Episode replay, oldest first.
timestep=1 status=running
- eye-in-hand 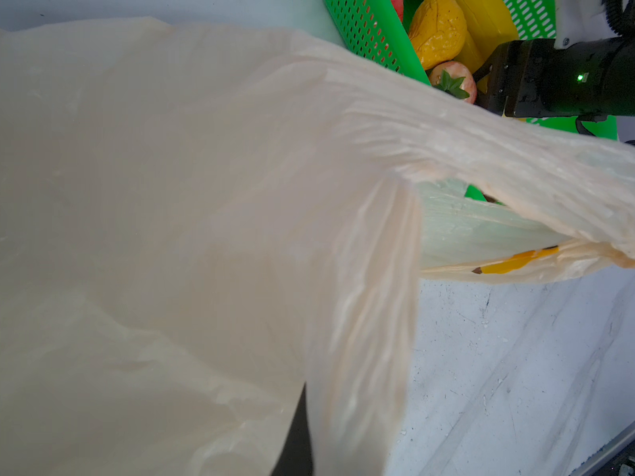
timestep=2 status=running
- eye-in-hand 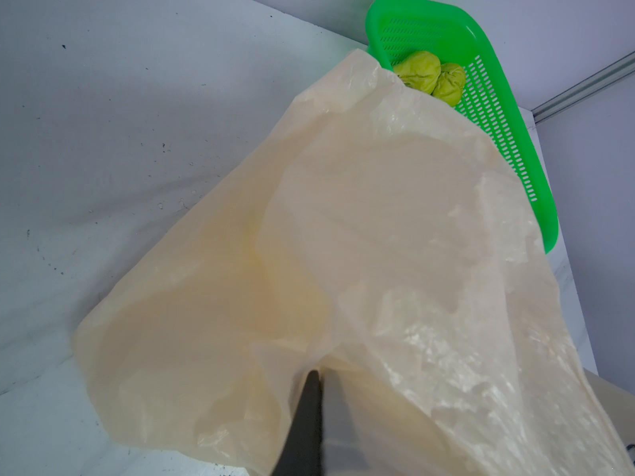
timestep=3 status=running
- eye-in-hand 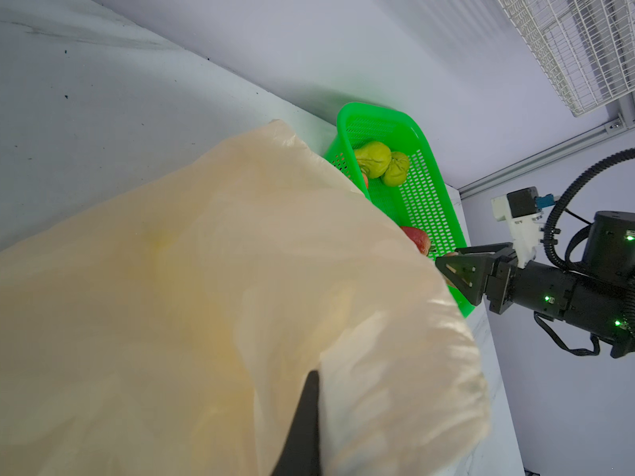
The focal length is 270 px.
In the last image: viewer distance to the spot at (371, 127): 0.492 m
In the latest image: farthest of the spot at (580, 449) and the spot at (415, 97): the spot at (580, 449)
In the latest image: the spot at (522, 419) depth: 0.688 m
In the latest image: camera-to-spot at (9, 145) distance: 0.248 m
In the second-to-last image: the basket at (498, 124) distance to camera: 0.435 m
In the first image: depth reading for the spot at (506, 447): 0.322 m
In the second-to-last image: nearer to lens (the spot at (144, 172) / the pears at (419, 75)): the spot at (144, 172)
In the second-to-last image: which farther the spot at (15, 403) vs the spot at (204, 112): the spot at (204, 112)
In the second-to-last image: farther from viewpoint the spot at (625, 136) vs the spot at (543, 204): the spot at (625, 136)
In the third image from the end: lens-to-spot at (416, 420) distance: 0.290 m
